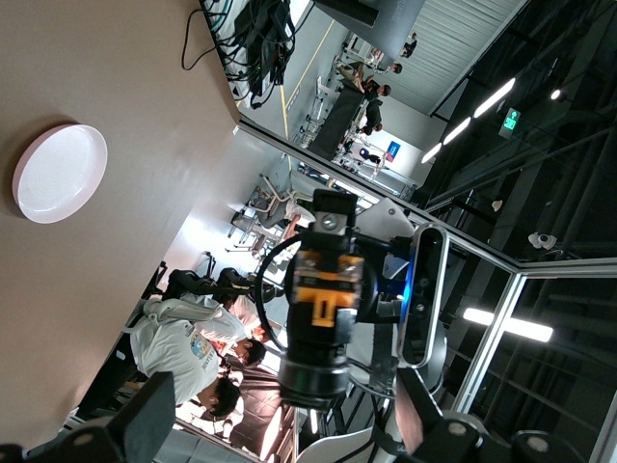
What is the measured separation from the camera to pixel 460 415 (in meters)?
0.163

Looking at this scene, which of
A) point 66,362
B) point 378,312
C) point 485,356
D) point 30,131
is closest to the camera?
point 378,312

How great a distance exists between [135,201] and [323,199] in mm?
814

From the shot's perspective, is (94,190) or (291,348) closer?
(291,348)

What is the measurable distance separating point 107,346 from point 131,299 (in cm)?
17.5

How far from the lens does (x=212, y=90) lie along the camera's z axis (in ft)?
3.367

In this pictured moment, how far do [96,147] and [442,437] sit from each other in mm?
747

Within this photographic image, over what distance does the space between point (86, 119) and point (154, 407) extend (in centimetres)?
65.4

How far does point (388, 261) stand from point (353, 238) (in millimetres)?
54

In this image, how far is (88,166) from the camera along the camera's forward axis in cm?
68.3

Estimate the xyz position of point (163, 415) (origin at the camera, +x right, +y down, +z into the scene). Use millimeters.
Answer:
(-55, 66, 137)

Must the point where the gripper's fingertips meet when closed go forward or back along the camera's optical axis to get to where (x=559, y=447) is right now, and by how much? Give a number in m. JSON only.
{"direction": "back", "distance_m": 0.071}

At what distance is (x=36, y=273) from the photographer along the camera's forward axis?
70.3cm

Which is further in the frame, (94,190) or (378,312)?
(94,190)

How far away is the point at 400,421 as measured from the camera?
0.467 feet

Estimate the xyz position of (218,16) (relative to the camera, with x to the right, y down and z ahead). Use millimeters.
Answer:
(-216, -506, 858)

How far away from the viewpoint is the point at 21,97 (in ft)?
1.642

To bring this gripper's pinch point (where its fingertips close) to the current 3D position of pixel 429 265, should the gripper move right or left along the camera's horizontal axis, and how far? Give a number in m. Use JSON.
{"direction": "right", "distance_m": 0.098}

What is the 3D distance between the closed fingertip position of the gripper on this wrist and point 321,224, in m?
0.110

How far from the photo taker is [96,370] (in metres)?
1.229

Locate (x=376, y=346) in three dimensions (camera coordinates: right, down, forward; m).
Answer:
(0.055, 0.094, 0.315)

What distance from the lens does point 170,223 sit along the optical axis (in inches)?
47.63

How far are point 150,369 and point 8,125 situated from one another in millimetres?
1881

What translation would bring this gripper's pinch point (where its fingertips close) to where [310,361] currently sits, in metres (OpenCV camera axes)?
(0.010, 0.020, 0.079)

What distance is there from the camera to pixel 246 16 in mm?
963

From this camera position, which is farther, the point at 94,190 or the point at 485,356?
the point at 485,356

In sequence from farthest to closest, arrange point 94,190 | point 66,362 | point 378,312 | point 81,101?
1. point 66,362
2. point 94,190
3. point 81,101
4. point 378,312
